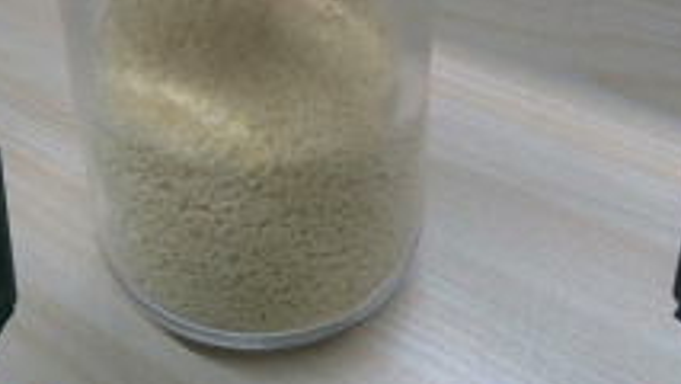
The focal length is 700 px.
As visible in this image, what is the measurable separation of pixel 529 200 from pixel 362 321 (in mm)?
68

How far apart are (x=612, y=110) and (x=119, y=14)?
7.16 inches

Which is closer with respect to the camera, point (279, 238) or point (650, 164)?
point (279, 238)

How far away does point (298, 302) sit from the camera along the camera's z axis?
16.6 cm

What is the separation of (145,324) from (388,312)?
64 mm

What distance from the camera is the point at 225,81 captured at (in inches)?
5.14

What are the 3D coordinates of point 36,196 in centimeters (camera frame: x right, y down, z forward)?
(-9.4, 0.2, 20.9)

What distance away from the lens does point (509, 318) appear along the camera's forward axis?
0.620ft

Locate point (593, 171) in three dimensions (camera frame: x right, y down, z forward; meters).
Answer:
(0.079, -0.007, 0.227)

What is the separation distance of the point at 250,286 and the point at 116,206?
0.036 metres

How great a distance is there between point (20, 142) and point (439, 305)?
14.5cm

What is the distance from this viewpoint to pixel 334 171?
14.8cm

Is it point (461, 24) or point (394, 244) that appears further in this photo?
point (461, 24)

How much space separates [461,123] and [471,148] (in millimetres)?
13

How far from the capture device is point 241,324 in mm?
168

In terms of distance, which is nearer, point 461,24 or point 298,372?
point 298,372

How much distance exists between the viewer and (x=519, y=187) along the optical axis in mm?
222

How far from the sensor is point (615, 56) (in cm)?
27.1

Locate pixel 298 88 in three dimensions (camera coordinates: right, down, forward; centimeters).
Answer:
(-0.8, -2.0, 13.4)

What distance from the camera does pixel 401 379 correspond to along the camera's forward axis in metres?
0.176

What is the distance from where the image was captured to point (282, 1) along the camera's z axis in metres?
0.124
